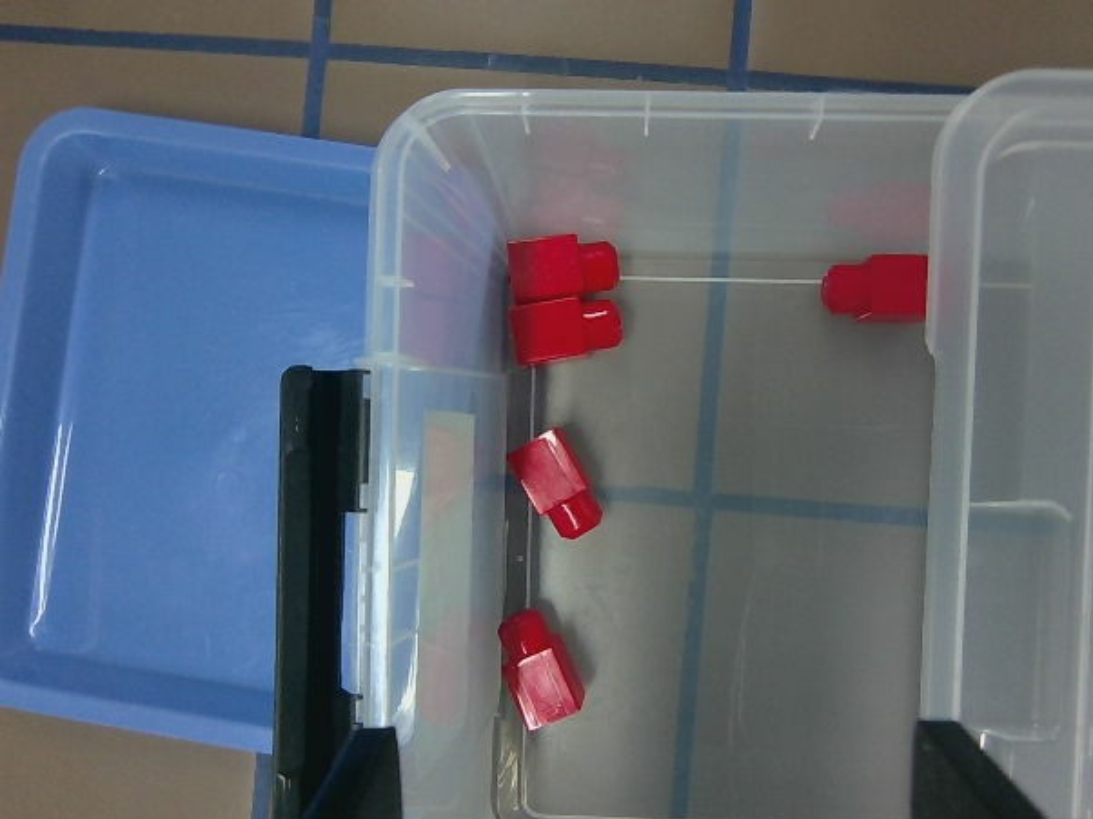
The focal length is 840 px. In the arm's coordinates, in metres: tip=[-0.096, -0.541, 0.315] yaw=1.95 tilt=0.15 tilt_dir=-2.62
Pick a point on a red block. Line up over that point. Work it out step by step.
Red block: at (538, 670)
Spot straight below the gripper: (625, 559)
Gap right in the picture ≈ -0.047 m
Gap up in the picture ≈ -0.054 m
Picture right, in the arm's axes = (cos(yaw), sin(yaw)) = (cos(1.95), sin(1.95)) = (-0.370, 0.929)
Picture up, in the arm's axes = (-sin(yaw), cos(yaw)) = (-0.929, -0.370)
Move = gap right × picture right + gap up × picture up = -0.047 × (-0.370, 0.929) + (-0.054) × (-0.929, -0.370) = (0.068, -0.024) m
New position = tip + move = (-0.096, -0.541) + (0.068, -0.024) = (-0.028, -0.565) m
Length of the move = √(0.068² + (-0.024)²) = 0.072 m
Lined up before moving (within 0.02 m)? 0.072 ≥ 0.02, so no
